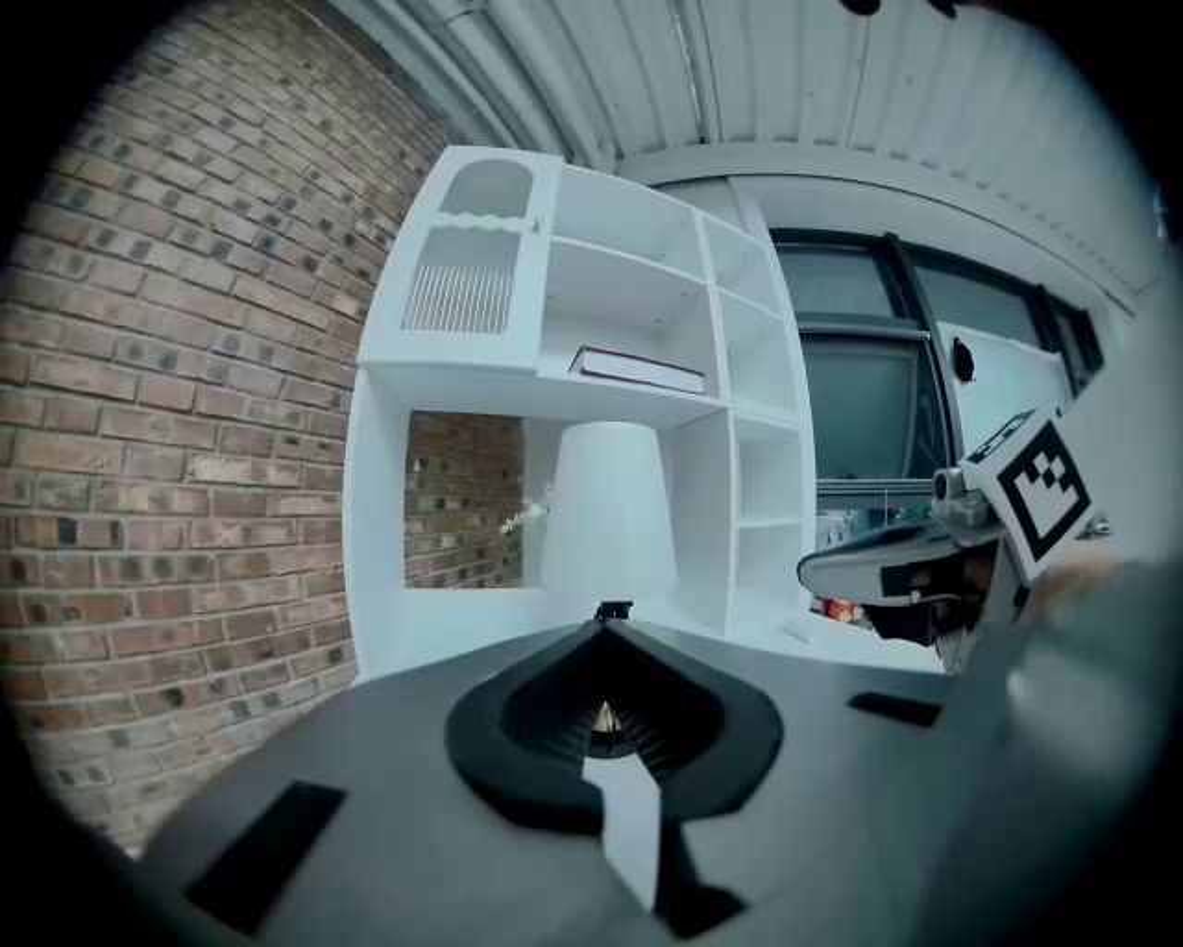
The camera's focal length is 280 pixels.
(1) width check, the lamp vs 7 inches: is it wider
Solution: No
(2) Tell me how far into the scene the lamp sits, measured from the camera. (in inches)
Solution: 9.9 inches.
